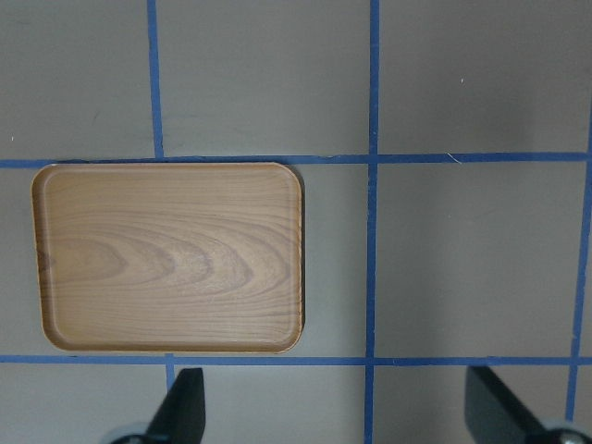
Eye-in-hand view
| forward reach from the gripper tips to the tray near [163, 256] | 13.5 inches |
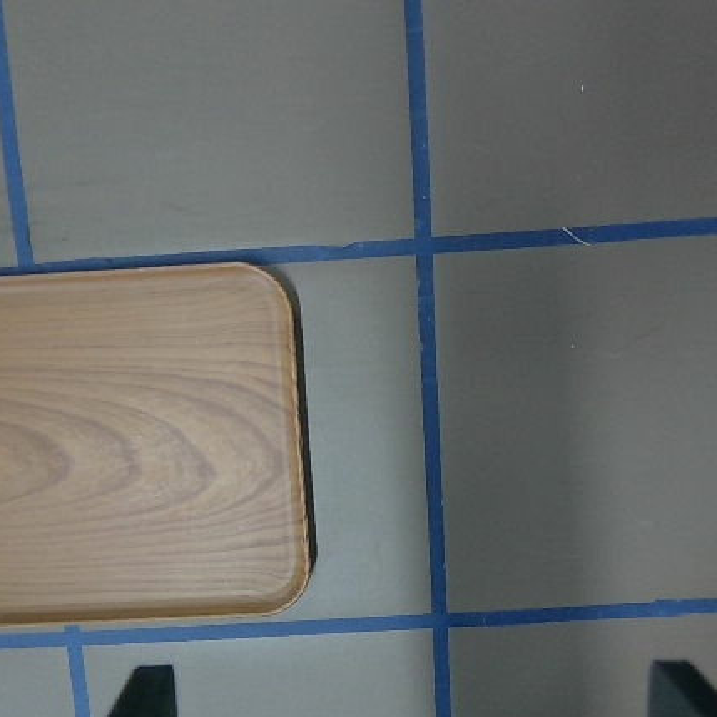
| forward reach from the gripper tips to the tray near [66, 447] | 13.1 inches |
